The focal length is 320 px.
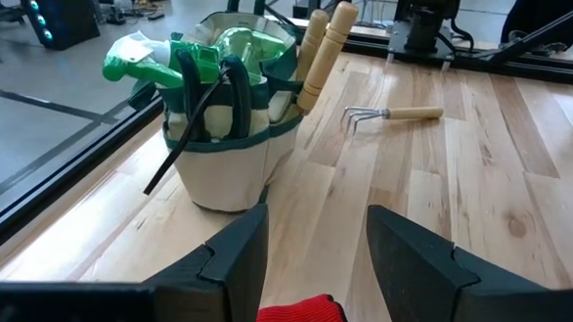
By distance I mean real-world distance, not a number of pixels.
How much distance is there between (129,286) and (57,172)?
39.8 centimetres

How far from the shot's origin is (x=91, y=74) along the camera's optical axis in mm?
2477

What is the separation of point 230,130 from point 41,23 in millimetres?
3320

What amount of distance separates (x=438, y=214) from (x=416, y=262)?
0.295m

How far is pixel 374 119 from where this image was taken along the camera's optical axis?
47.7cm

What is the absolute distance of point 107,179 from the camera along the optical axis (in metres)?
0.369

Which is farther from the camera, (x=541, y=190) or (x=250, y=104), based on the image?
(x=541, y=190)

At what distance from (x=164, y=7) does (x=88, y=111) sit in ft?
7.650

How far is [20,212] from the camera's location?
12.37 inches

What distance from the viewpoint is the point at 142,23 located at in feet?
10.988

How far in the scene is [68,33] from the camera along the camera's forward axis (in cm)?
283.8

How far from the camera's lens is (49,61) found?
2.655 meters

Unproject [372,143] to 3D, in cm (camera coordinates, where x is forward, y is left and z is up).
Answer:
(43.0, -11.6, 2.4)

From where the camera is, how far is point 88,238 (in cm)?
30.5

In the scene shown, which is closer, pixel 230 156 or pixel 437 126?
pixel 230 156

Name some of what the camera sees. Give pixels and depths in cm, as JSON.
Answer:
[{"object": "green translucent sprayer", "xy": [165, 57], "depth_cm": 25.7}]

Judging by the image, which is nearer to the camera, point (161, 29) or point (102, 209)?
point (102, 209)

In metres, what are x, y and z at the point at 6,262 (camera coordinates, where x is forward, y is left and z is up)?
(0.283, 0.253, -0.092)
